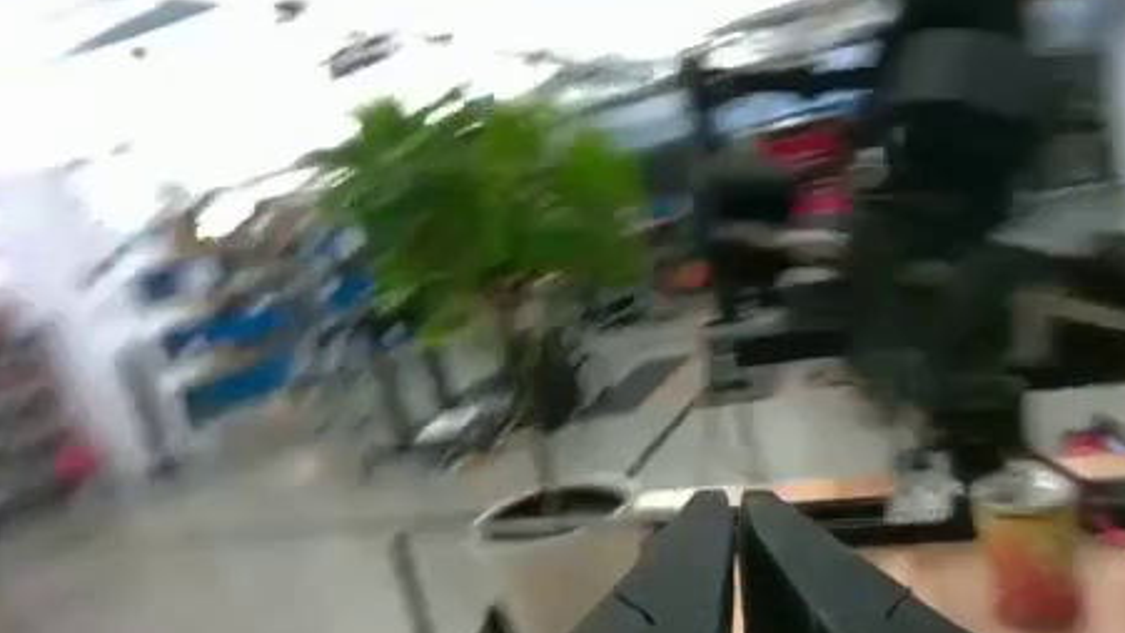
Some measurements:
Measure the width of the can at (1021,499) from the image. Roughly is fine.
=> I'd say 0.06m.
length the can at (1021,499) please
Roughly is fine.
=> 0.12m.
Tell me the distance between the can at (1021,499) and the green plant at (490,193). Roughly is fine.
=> It's about 0.42m.
